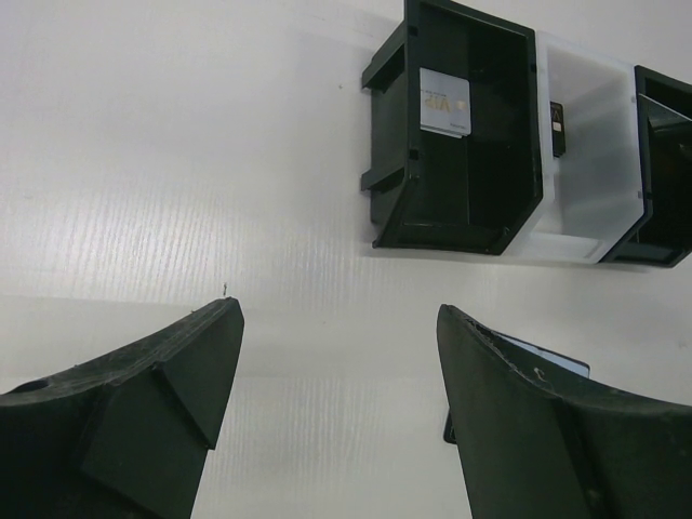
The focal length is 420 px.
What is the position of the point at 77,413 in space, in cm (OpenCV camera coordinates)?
(-4.0, 2.2, 6.2)

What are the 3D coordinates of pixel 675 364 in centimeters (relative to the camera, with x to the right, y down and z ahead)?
(37.6, 11.7, 48.5)

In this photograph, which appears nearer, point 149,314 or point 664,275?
point 149,314

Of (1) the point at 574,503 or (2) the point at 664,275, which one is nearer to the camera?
(1) the point at 574,503

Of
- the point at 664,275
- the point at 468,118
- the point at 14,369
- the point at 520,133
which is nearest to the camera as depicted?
the point at 14,369

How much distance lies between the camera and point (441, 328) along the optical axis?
140 millimetres

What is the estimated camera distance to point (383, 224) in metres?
0.32

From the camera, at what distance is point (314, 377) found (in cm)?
32.1

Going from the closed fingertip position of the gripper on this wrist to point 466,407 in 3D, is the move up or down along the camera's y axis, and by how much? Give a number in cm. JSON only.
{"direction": "down", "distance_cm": 2.1}

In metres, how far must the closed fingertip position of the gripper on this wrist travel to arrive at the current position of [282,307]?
0.17

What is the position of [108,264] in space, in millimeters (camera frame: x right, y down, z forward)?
(-159, 0, 275)

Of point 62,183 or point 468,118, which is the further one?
point 468,118

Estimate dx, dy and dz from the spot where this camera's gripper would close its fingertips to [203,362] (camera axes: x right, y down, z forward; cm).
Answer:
(-3.4, 1.0, -3.8)

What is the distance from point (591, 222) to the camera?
1.334 ft

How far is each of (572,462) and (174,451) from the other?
3.19 inches

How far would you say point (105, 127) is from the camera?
0.28m

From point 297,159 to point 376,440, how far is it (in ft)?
0.76

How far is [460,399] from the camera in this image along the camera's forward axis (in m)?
0.11

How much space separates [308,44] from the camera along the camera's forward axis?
0.35 m

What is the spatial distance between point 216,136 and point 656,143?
0.46 meters

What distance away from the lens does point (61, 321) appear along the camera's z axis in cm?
26.2

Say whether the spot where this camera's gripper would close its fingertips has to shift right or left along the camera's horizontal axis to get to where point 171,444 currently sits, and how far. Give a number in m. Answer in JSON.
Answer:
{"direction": "left", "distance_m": 0.035}

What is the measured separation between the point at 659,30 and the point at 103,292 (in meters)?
0.69

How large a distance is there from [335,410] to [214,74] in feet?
0.89

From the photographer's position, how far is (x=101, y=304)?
272 millimetres

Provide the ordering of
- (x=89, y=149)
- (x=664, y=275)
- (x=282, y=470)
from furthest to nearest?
(x=664, y=275), (x=282, y=470), (x=89, y=149)

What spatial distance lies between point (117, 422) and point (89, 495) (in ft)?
0.04
